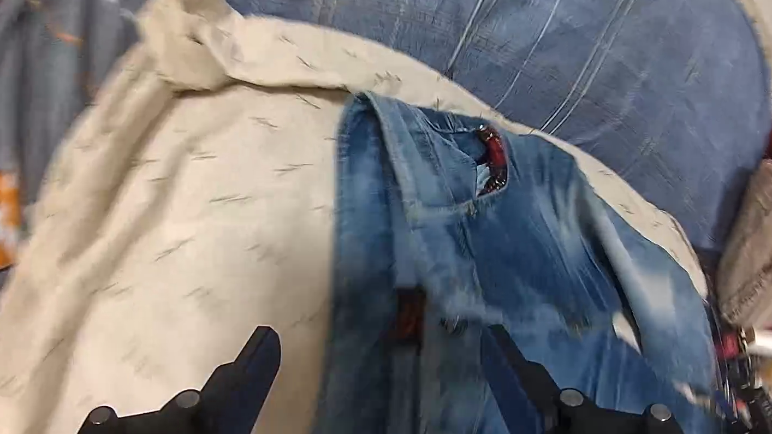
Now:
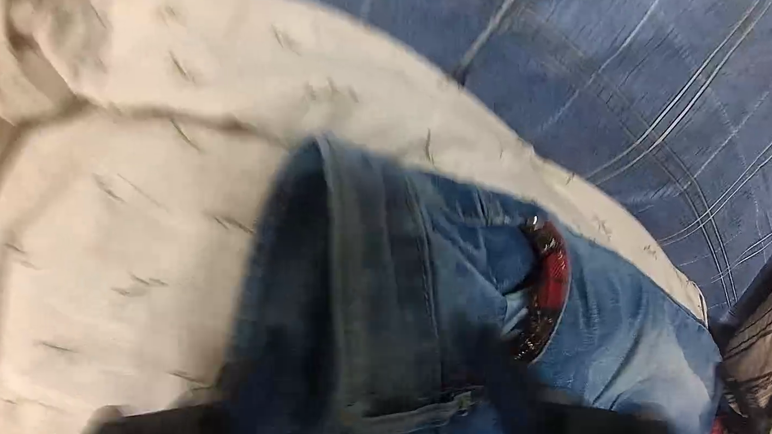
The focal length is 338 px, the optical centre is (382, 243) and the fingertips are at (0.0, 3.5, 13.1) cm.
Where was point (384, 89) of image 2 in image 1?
[409, 77]
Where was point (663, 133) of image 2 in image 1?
[585, 86]
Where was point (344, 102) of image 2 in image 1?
[395, 83]
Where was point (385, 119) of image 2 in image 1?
[412, 92]
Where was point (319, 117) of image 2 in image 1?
[382, 88]
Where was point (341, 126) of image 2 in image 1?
[393, 93]
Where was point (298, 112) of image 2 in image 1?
[370, 85]
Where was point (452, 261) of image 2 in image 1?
[441, 142]
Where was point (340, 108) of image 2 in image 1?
[393, 85]
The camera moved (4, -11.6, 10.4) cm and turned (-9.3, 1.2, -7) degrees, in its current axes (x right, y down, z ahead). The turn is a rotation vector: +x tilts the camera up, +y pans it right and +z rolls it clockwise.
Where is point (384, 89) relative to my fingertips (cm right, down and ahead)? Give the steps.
Same point in image 1: (409, 77)
Lens distortion: too large to triangulate
Estimated depth: about 14.8 cm
Right of the camera: about 0.1 cm
Down from the camera: about -7.3 cm
Offset = (right, down, depth) - fingertips = (0.1, -7.3, 14.8) - (0.0, 3.5, 13.1) = (0.1, -10.8, 1.7) cm
Would closing now pinch that exact spot? no
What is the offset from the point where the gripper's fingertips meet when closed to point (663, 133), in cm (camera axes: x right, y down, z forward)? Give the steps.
Same point in image 1: (585, 86)
Lens distortion: too large to triangulate
Estimated depth: about 17.5 cm
Right of the camera: about 20.8 cm
Down from the camera: about -8.1 cm
Offset = (right, down, depth) - fingertips = (20.8, -8.1, 17.5) - (0.0, 3.5, 13.1) = (20.8, -11.6, 4.4) cm
Would closing now pinch that exact spot? no
